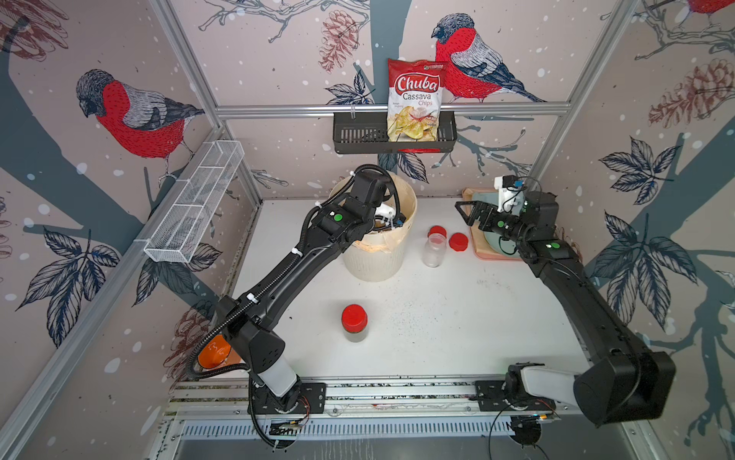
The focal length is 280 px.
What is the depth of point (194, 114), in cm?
88.2
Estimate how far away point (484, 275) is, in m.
1.001
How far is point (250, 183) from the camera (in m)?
1.198
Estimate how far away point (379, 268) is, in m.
0.898
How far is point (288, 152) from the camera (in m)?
1.111
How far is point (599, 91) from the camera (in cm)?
88.7
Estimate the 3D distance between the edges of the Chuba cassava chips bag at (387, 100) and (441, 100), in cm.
17.1
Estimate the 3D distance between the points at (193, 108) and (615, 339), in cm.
117.1
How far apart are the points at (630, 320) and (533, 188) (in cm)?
61.5
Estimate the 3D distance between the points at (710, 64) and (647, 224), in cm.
35.9
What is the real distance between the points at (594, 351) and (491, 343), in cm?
44.0
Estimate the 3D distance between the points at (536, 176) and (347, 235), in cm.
100.5
